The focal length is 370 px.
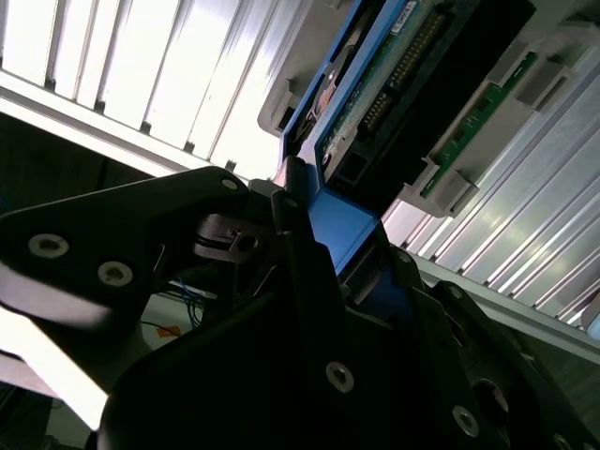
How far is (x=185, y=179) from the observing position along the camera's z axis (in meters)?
0.104

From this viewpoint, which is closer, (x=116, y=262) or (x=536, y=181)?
(x=116, y=262)

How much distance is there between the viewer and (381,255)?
128 millimetres

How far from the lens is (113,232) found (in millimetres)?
78

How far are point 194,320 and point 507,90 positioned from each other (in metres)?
1.300

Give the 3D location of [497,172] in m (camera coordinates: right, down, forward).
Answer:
(0.189, -0.049, 0.351)

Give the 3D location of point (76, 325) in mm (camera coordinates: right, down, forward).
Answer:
(-40, 18, 66)

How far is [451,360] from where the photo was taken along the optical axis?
8.0 centimetres

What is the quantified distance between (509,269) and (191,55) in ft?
1.277

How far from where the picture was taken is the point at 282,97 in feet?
0.950

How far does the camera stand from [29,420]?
5.562ft

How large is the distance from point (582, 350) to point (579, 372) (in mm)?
1747

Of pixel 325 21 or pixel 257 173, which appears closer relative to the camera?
pixel 325 21

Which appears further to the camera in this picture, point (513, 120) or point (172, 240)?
point (513, 120)

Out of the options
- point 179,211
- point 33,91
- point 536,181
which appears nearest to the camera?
point 179,211

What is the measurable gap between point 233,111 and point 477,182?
23.8 cm

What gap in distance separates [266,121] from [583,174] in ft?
1.007

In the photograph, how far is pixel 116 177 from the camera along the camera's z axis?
4.085ft

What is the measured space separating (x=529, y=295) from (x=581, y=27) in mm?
296

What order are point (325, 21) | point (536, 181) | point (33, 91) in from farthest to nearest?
point (536, 181) > point (33, 91) > point (325, 21)

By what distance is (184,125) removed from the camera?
12.69 inches

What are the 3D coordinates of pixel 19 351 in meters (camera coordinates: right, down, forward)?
(-0.053, 0.024, 0.069)

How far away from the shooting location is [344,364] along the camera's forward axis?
2.67 inches
